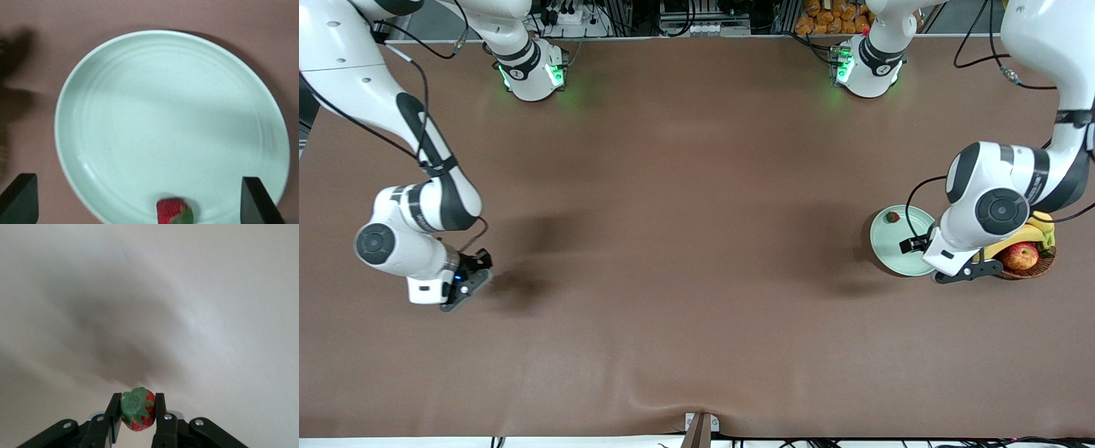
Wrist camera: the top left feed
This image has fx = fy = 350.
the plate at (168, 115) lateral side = right
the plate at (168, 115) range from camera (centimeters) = 30.1
